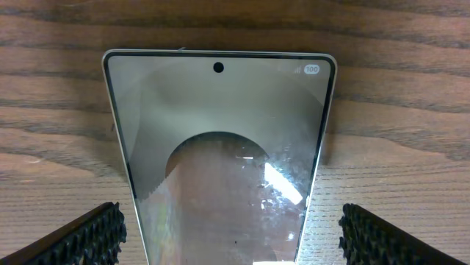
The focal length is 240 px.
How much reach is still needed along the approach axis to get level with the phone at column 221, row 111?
0.015 meters.
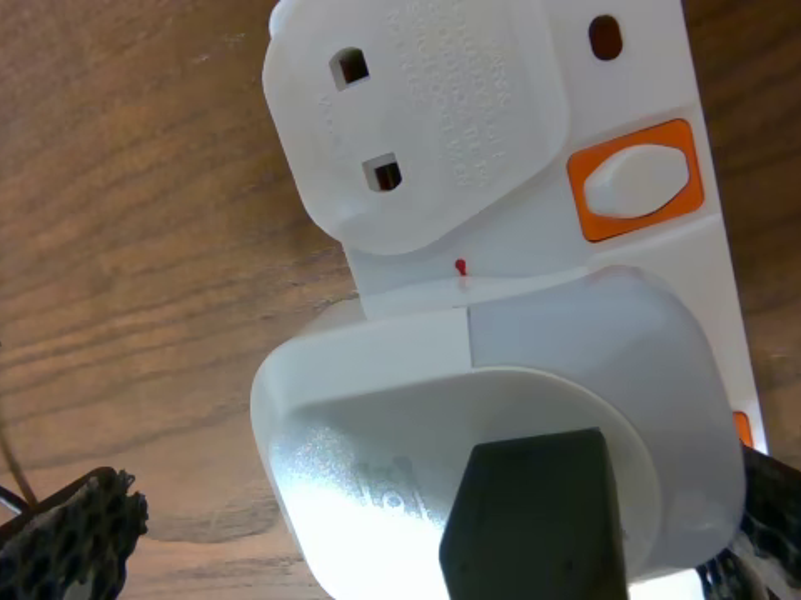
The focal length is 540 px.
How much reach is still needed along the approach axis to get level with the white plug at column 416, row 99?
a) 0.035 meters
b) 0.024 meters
b
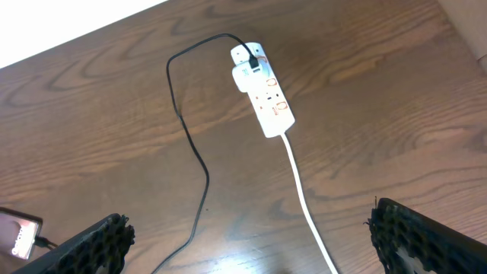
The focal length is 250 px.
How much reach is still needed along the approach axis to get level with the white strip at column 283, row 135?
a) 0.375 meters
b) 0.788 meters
a
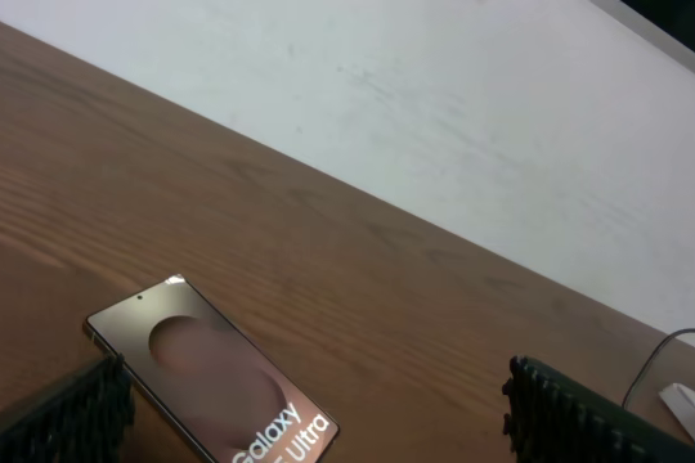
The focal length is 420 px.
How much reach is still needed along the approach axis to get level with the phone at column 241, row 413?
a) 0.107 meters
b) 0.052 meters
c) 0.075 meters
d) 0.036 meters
a
